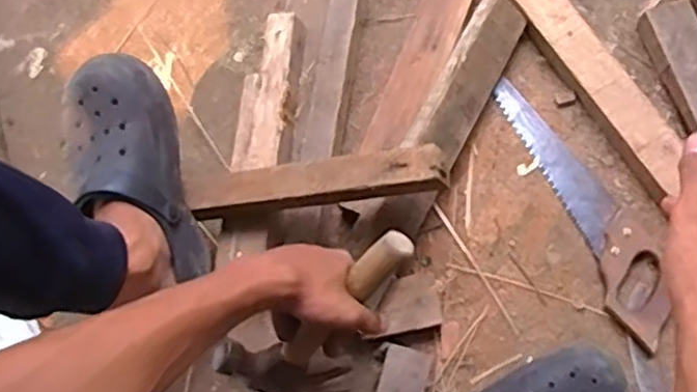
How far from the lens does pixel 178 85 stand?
972 mm

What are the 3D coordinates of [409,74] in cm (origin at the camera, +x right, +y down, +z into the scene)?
(7.9, -15.8, 90.5)

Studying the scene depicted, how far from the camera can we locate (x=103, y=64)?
73.1 centimetres

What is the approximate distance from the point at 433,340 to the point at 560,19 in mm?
438

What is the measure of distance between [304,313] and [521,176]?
41.9 cm

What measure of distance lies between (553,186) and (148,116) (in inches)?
19.21

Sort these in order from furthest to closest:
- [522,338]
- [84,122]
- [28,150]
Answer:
1. [28,150]
2. [522,338]
3. [84,122]

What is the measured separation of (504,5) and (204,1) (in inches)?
16.55

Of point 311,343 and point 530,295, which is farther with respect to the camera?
point 530,295

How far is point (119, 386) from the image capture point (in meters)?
0.444

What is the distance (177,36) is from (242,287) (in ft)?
1.879

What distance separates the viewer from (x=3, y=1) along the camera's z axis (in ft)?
3.402

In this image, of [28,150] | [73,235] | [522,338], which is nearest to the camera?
[73,235]

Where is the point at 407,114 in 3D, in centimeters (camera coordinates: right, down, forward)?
(7.6, -10.4, 89.6)

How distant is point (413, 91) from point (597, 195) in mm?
265

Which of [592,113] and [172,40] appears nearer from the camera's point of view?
[592,113]

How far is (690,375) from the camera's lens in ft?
1.175

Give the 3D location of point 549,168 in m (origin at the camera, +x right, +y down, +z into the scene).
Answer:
(0.255, -0.035, 0.884)

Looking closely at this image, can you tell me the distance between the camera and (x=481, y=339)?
85.3 centimetres

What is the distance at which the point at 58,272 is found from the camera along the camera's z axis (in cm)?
58.3

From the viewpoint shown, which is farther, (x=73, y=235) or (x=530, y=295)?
(x=530, y=295)

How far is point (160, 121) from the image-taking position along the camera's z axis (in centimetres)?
75.9

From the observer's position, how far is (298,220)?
840 millimetres
